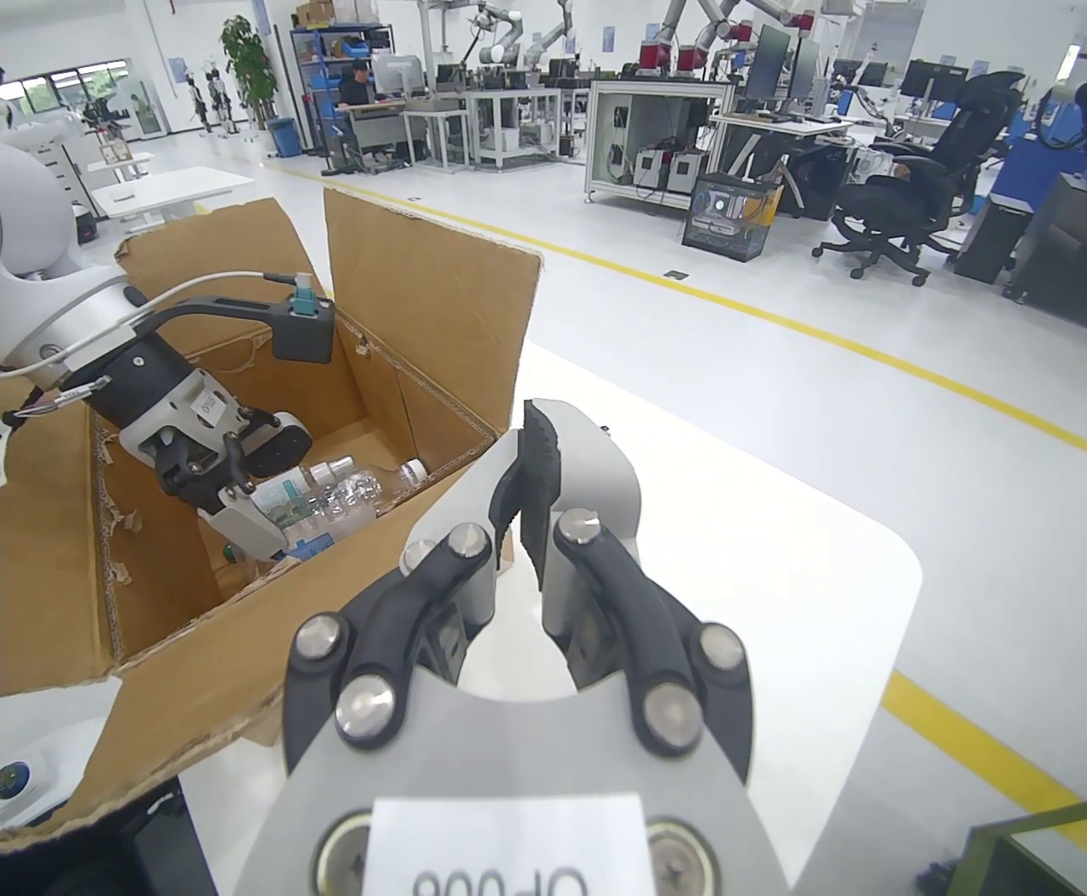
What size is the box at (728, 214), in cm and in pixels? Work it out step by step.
Actual span ≈ 49.5 cm
Edge pixels: (690, 205), (770, 224)
Span in pixels = √((770 − 690)² + (224 − 205)²) = 82 px
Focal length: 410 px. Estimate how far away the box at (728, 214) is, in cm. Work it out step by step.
Distance = focal length × actual span / span in pixels = 410 × 49.5 / 82 = 247.5 cm
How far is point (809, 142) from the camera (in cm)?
252.8
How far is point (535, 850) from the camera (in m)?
0.044
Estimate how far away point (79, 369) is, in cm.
20.7
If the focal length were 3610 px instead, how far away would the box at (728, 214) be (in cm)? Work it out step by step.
Distance = focal length × actual span / span in pixels = 3610 × 49.5 / 82 = 2179.2 cm
